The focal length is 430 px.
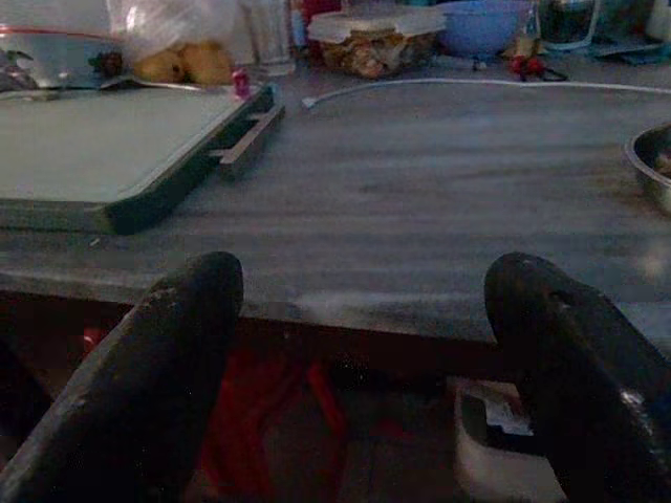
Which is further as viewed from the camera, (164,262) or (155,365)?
(164,262)

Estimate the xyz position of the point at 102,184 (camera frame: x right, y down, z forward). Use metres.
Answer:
(-0.161, -0.044, 0.289)

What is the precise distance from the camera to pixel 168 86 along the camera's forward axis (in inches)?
19.17

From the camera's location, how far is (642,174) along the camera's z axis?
10.02 inches

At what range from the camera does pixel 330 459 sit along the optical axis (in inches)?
31.07

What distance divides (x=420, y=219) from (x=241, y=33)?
40.9cm

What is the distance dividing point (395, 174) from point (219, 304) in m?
0.25

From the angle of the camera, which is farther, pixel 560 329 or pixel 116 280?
pixel 116 280

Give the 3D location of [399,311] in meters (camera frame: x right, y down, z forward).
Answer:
(0.030, 0.030, 0.212)

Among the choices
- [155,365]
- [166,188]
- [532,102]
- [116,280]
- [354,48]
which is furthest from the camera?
[354,48]

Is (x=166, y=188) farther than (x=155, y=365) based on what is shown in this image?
Yes

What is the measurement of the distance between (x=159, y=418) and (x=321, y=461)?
81.6 cm

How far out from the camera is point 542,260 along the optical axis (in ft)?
0.31

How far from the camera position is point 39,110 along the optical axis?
17.86 inches

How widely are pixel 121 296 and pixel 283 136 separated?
21.4 centimetres

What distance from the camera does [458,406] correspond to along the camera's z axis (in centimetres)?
71.5

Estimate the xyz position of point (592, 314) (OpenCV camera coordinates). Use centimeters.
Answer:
(4.2, 1.1, 7.0)

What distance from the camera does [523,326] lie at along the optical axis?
3.31 inches

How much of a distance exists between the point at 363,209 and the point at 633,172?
19.3 cm

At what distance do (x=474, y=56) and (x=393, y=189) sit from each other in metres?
0.38

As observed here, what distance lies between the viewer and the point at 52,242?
274mm

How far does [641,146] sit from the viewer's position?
277 mm

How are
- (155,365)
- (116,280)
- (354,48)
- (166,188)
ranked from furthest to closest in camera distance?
(354,48)
(166,188)
(116,280)
(155,365)
